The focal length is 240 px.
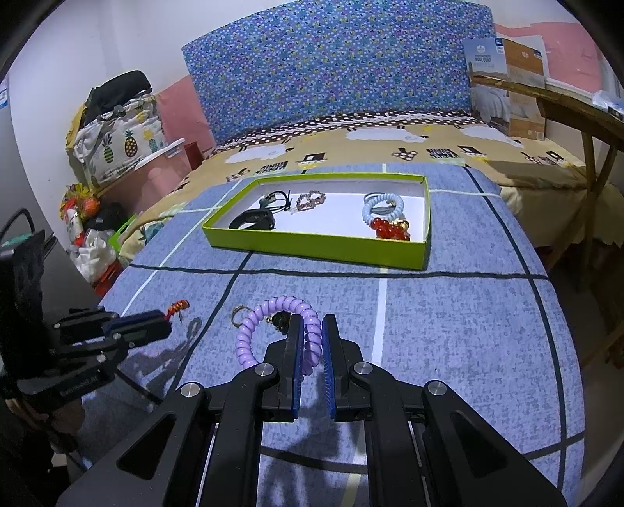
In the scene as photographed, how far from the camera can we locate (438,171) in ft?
1.166

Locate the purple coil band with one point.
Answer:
[269, 323]

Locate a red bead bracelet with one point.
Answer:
(390, 229)

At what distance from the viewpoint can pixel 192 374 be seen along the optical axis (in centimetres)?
17.1

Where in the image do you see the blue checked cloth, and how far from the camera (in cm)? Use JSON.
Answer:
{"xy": [448, 332], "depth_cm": 15.6}

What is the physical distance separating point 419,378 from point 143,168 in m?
1.237

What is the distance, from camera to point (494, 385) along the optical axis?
11.2 centimetres

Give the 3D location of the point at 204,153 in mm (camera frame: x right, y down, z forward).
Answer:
(-724, -749, 1420)

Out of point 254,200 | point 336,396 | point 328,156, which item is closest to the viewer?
point 336,396

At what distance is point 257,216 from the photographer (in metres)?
0.328

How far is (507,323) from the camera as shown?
0.141 meters

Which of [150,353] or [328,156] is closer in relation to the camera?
[150,353]

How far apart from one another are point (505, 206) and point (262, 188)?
39.5 cm

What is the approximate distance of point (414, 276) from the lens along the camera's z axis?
0.205 meters

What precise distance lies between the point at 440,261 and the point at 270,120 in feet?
4.726

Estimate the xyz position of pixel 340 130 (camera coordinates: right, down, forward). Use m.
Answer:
(0.142, -0.624, 1.014)

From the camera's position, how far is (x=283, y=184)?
0.385 meters

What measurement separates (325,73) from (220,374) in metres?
1.463

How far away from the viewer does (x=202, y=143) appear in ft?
4.598

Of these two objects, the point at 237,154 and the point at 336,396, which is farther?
the point at 237,154
